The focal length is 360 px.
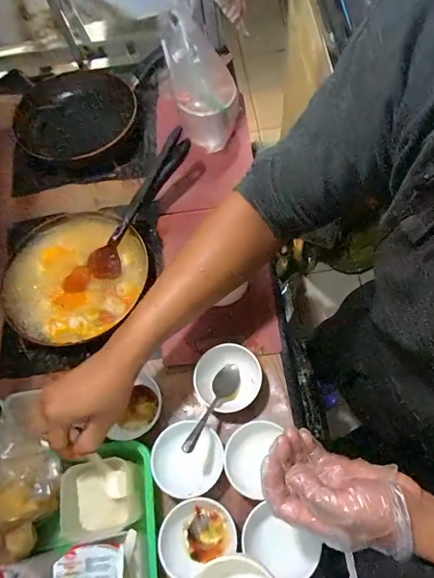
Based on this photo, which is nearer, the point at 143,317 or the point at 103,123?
the point at 143,317

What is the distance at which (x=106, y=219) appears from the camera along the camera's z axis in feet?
2.208

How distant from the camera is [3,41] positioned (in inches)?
34.12

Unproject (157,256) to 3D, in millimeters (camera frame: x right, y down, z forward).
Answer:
(-97, -49, 660)

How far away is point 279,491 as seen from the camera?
32.2cm

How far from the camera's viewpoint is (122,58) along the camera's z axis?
95.4 centimetres

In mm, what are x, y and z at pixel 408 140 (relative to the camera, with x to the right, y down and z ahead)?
(126, -93, 236)

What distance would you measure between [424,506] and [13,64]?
1.163 meters

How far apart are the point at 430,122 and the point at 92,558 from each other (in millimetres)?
517

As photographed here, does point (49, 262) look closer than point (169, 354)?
No

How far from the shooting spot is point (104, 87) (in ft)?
2.647

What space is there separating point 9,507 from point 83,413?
0.481ft

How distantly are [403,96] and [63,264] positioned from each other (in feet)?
1.858

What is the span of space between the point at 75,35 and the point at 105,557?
1.034 meters

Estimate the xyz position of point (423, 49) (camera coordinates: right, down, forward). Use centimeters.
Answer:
(12.3, -13.8, 21.9)

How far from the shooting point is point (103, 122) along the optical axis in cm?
84.4

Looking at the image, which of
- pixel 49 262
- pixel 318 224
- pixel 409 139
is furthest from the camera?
pixel 49 262

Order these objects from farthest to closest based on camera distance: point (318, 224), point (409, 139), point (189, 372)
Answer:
point (189, 372), point (318, 224), point (409, 139)

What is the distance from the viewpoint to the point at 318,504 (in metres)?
0.286

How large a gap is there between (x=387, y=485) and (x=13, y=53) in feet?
3.690

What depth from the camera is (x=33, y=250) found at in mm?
666

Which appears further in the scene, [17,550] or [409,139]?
[17,550]

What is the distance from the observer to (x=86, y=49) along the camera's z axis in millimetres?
924
